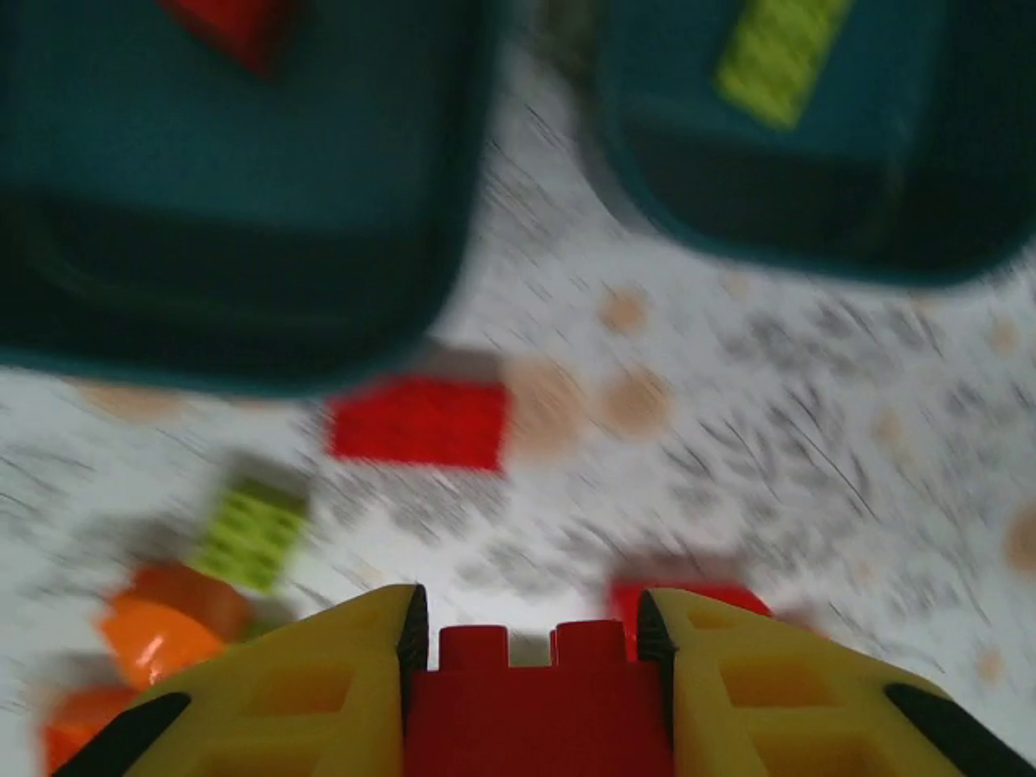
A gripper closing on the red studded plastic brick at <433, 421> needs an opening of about 1.2 inches.
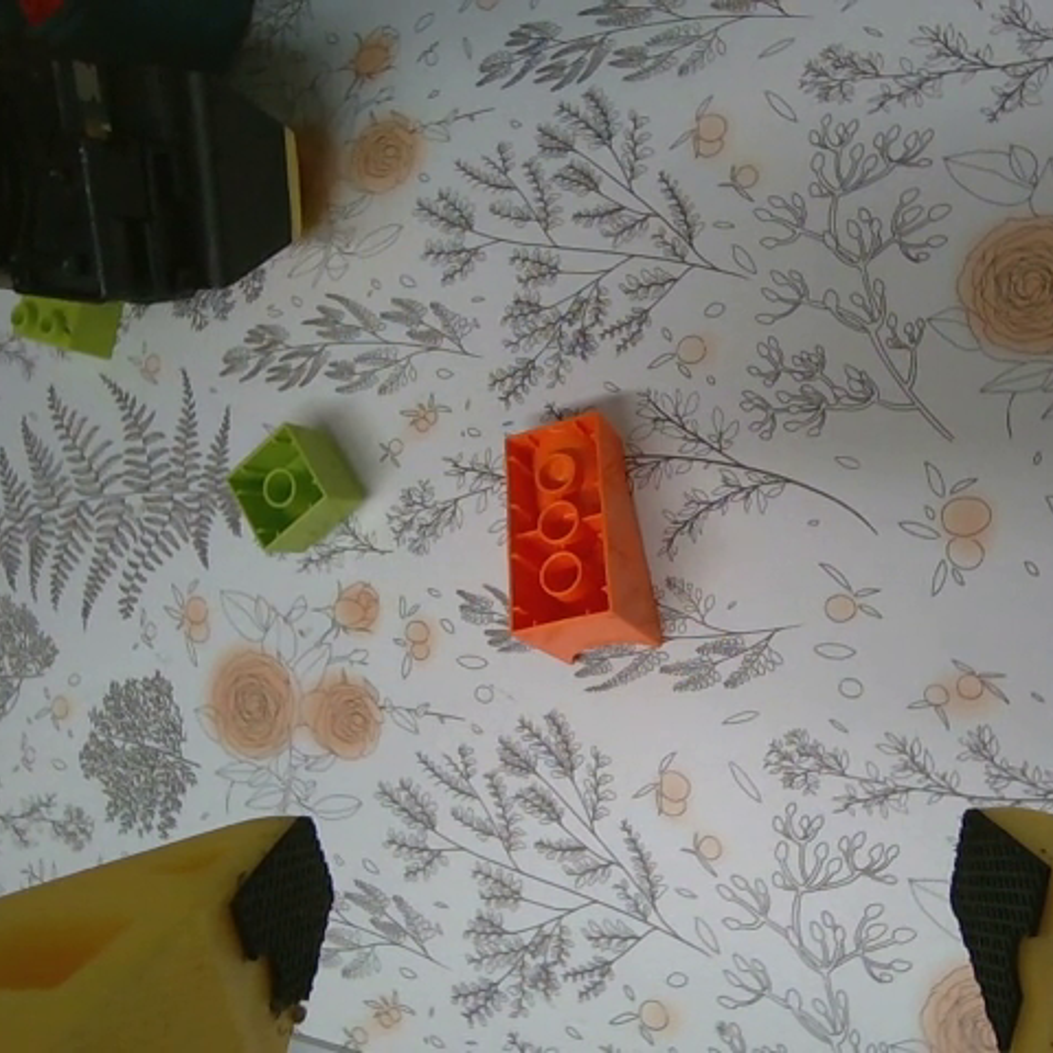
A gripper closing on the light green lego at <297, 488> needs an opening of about 1.5 inches.
